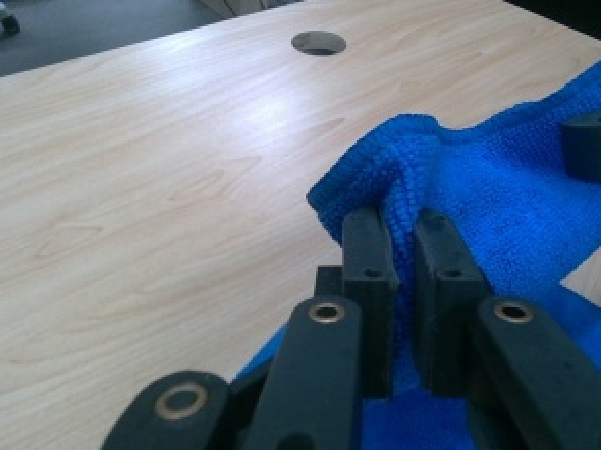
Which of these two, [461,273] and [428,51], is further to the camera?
[428,51]

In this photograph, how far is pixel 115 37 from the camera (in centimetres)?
163.2

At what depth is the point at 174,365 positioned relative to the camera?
0.19 m

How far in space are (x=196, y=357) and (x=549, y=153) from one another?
161mm

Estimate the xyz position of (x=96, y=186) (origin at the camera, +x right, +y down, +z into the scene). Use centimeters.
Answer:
(-11.6, -2.2, 26.7)

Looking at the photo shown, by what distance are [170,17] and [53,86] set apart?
5.309 ft

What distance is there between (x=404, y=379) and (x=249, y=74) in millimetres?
311

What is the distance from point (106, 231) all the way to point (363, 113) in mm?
187

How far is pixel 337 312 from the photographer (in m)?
0.07

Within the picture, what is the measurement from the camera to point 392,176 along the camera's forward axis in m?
0.10

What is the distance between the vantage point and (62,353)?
19.8 cm

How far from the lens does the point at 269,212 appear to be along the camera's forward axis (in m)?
0.25

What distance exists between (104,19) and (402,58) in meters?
1.69

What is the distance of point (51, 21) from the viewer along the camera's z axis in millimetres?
1700

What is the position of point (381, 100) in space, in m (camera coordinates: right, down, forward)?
(0.063, -0.095, 0.333)

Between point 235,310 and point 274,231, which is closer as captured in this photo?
point 235,310

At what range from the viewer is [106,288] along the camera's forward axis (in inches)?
8.65

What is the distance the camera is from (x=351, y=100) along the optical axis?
0.33 metres

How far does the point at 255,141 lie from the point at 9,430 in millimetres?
195

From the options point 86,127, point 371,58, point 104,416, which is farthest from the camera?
point 371,58

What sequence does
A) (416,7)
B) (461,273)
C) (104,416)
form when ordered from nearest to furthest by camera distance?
(461,273) < (104,416) < (416,7)

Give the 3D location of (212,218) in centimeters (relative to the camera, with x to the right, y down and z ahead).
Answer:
(-4.7, -0.3, 25.0)

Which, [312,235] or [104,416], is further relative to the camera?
[312,235]
